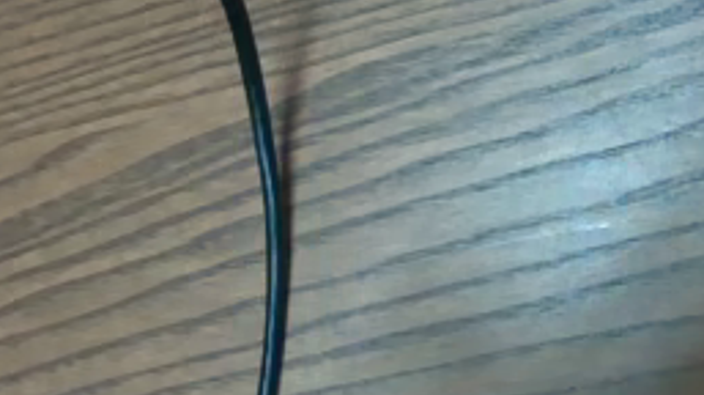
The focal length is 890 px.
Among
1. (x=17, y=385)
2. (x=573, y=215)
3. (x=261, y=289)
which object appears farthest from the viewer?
(x=17, y=385)

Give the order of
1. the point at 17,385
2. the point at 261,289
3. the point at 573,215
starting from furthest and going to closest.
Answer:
the point at 17,385 > the point at 261,289 > the point at 573,215

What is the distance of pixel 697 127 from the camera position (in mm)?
197

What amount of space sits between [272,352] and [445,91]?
0.078 m

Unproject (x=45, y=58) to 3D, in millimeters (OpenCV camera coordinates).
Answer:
(-88, -40, 256)

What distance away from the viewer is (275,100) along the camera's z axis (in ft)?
0.758

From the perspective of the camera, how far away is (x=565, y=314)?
204 mm

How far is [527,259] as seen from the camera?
0.207 metres

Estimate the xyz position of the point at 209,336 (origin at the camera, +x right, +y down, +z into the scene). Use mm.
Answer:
(-37, 36, 233)

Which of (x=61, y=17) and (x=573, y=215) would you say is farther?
(x=61, y=17)

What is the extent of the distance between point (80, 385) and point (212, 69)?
0.094 meters

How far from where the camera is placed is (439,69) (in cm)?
21.7

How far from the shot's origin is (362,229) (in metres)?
0.221

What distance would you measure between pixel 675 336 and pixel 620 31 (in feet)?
0.228

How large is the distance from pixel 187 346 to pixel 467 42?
0.350ft

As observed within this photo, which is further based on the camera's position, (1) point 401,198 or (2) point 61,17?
(2) point 61,17

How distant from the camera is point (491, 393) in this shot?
0.208 meters

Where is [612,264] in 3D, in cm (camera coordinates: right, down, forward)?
(5.9, 1.5, 20.1)

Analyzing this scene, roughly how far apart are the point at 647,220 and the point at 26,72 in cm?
17.6

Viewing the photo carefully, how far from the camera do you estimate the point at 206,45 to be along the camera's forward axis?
0.784 feet

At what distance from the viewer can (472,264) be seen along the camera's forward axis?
0.211m

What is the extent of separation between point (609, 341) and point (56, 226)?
0.501ft
